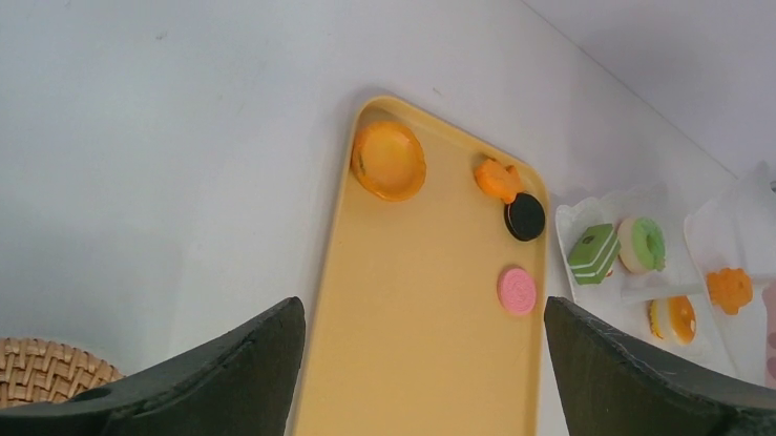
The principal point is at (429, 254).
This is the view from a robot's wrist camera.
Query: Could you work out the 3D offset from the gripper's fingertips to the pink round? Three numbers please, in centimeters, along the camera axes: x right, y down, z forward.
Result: (8.2, 0.8, 27.8)
